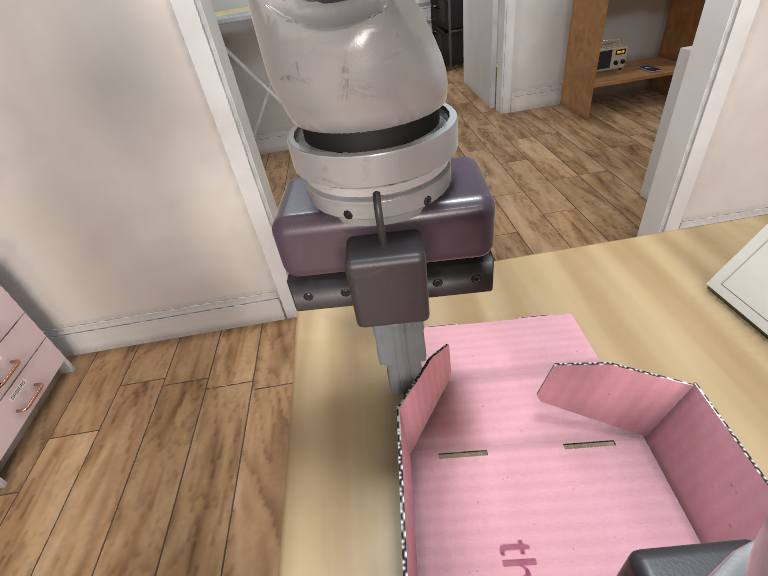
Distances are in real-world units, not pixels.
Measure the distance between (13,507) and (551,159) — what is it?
2695 mm

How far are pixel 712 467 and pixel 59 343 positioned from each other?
1.949m

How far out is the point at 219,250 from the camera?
4.692 ft

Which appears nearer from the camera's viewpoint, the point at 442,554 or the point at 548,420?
the point at 442,554

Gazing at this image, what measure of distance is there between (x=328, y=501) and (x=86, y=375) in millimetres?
1668

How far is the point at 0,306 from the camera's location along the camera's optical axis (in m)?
1.287

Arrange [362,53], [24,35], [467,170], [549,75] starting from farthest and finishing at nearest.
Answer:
1. [549,75]
2. [24,35]
3. [467,170]
4. [362,53]

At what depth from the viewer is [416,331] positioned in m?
0.229

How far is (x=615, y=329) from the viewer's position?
1.062 ft

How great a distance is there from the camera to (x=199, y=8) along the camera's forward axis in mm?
1017

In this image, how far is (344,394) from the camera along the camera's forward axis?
1.014 ft

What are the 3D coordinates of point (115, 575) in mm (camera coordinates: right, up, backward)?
(-634, -679, -1001)

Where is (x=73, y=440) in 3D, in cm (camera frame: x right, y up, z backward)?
(-96.7, -47.5, -131.9)

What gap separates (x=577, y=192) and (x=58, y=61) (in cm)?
205.3

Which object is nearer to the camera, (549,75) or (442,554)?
(442,554)

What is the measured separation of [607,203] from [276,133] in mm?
2196

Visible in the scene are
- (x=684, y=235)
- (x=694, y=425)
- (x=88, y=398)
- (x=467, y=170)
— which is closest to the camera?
(x=467, y=170)

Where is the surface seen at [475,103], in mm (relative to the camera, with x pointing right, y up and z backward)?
(726, 1465, -3363)

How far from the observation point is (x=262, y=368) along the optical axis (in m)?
1.452

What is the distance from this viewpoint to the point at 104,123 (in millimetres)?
1149

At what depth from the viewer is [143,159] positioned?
1.219 metres

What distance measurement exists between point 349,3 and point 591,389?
22.7cm

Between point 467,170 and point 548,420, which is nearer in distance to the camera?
point 467,170
